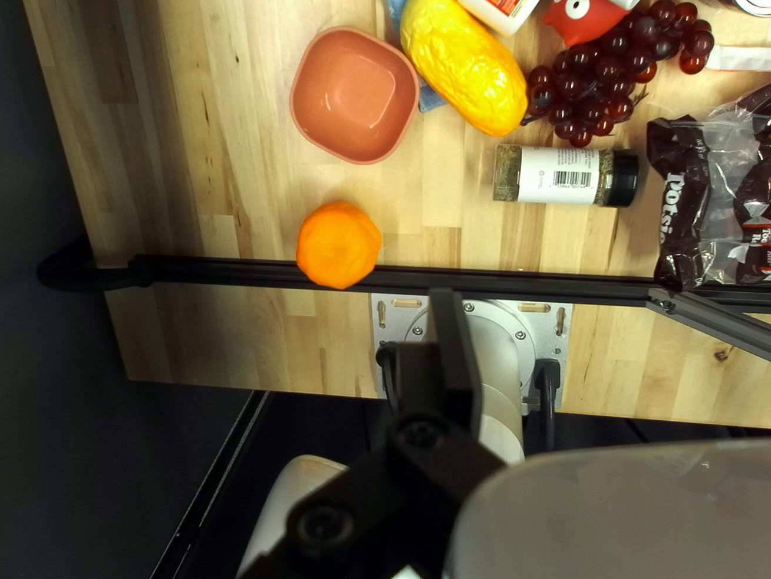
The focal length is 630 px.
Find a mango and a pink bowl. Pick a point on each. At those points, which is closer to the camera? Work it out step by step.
Mango: at (461, 60), depth: about 43.8 cm
Pink bowl: at (355, 93), depth: about 49.8 cm
Compare the depths: 43.8 < 49.8
Answer: mango
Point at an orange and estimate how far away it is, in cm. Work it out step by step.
Pixel: (340, 235)
Opposite edges: (306, 274), (368, 216)
Size in pixels = sqrt((368 - 306)^2 + (274 - 216)^2) = 85 px
True size: about 7.1 cm
Depth = focal length * true size / size in pixels = 630 * 7.1 / 85 = 52.6 cm
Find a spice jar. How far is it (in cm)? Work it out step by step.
Pixel: (544, 175)
Opposite edges: (494, 172), (637, 179)
Size in pixels = sqrt((637 - 494)^2 + (179 - 172)^2) = 143 px
True size: about 10.6 cm
Depth = focal length * true size / size in pixels = 630 * 10.6 / 143 = 46.7 cm
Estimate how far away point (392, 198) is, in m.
0.55
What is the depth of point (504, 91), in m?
0.44
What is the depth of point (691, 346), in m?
0.58
